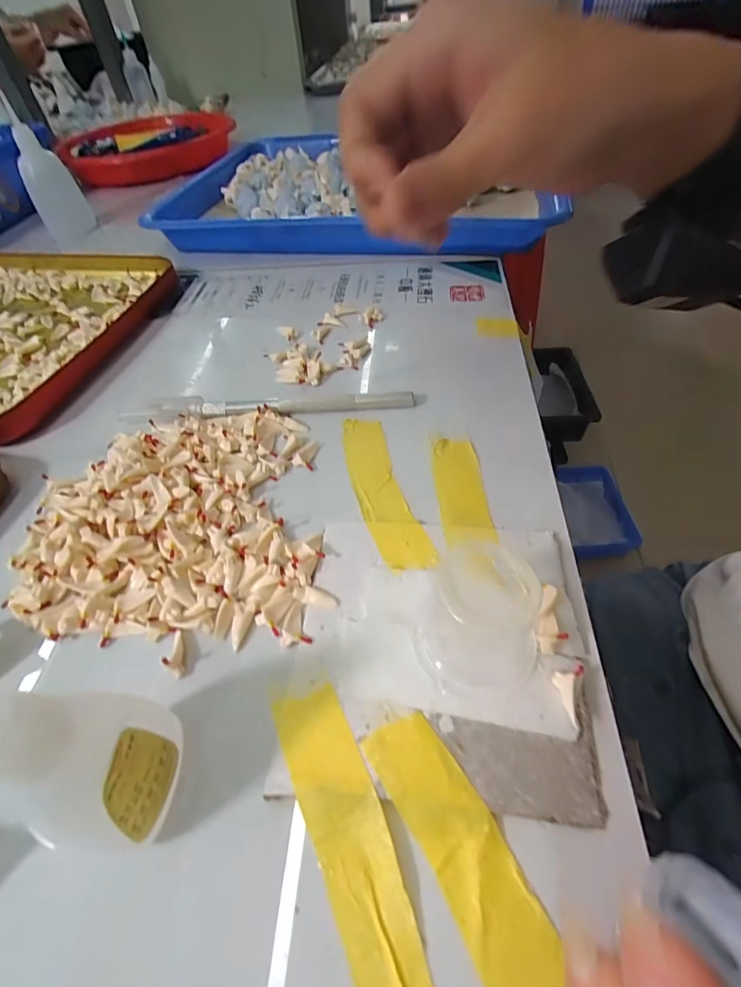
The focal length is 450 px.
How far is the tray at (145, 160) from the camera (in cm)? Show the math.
Edges: (62, 163), (235, 125)
True size parallel to the image plane ≈ 22.5 cm
Size in pixels = sqrt((235 - 62)^2 + (163 - 125)^2) = 177 px
Depth = focal length * true size / size in pixels = 450 * 22.5 / 177 = 57.2 cm
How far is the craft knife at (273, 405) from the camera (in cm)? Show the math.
Edges: (136, 409), (417, 403)
True size parallel to the image plane ≈ 14.6 cm
Size in pixels = sqrt((417 - 136)^2 + (409 - 403)^2) = 281 px
Depth = focal length * true size / size in pixels = 450 * 14.6 / 281 = 23.4 cm
